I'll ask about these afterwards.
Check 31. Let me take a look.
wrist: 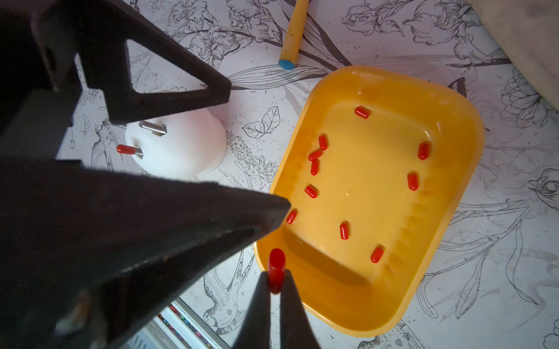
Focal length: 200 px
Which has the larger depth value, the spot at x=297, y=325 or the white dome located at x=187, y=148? In this photo, of the spot at x=297, y=325 and the white dome located at x=187, y=148, the more distant one is the white dome located at x=187, y=148.
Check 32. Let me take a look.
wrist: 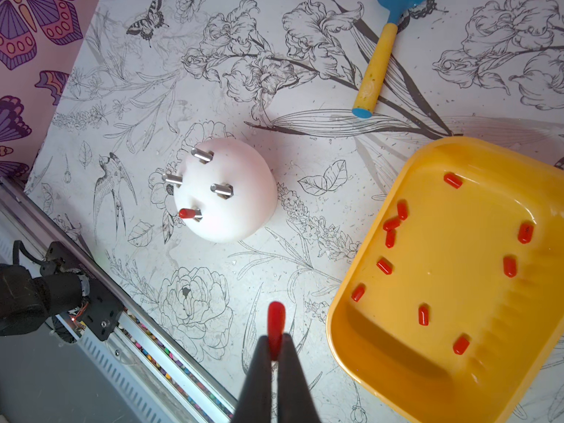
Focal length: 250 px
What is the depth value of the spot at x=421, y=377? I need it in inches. The spot at x=421, y=377 has a depth from the camera of 11.5 in.
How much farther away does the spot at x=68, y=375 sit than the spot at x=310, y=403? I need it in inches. Measured from the camera, the spot at x=68, y=375 sits behind the spot at x=310, y=403 by 14.8 in.
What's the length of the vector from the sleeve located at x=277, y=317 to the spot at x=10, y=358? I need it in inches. As the crow flies, the sleeve located at x=277, y=317 to the spot at x=10, y=358 is 28.1 in.
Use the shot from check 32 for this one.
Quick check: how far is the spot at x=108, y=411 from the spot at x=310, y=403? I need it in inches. The distance from the spot at x=108, y=411 to the spot at x=310, y=403 is 21.1 in.
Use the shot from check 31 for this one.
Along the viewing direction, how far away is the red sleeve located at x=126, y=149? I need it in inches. The distance from the camera to the red sleeve located at x=126, y=149 is 8.8 in.
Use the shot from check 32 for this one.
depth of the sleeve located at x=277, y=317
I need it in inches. In camera coordinates, the sleeve located at x=277, y=317 has a depth of 3.8 in.
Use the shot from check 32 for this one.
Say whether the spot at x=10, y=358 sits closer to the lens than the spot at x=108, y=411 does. no
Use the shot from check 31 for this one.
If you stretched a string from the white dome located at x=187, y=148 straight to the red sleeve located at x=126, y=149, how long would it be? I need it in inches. The distance of the white dome located at x=187, y=148 from the red sleeve located at x=126, y=149 is about 2.5 in.
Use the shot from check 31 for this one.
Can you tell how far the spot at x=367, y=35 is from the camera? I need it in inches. The depth at the spot at x=367, y=35 is 10.6 in.
